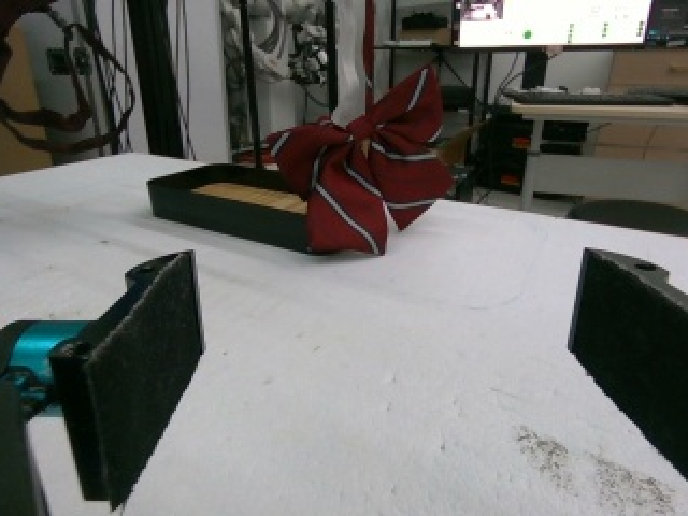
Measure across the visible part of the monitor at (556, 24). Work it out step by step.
True span ≈ 56.9 cm
Endpoints: (459, 24), (646, 24)
Span in the image = 646 - 459 = 187 px
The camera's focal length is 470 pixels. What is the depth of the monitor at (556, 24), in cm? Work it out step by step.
Depth = focal length * true span / span in the image = 470 * 56.9 / 187 = 143.0 cm
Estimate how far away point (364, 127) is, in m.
0.331
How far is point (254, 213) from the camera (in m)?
0.354
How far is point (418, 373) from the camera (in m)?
0.215
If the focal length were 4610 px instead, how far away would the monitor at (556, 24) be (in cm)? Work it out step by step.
Depth = focal length * true span / span in the image = 4610 * 56.9 / 187 = 1402.7 cm
